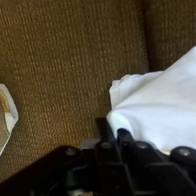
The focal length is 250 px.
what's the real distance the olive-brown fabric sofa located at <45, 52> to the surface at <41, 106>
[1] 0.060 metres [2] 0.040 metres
1

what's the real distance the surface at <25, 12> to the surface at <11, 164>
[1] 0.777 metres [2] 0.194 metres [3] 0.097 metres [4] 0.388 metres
2

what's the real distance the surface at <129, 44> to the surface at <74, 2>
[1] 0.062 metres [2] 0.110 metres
1

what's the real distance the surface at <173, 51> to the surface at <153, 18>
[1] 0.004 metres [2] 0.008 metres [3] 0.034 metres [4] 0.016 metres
3

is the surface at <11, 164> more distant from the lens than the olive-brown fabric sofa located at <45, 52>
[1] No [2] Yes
2

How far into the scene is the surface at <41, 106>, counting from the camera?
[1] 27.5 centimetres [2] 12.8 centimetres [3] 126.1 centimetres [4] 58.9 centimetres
1

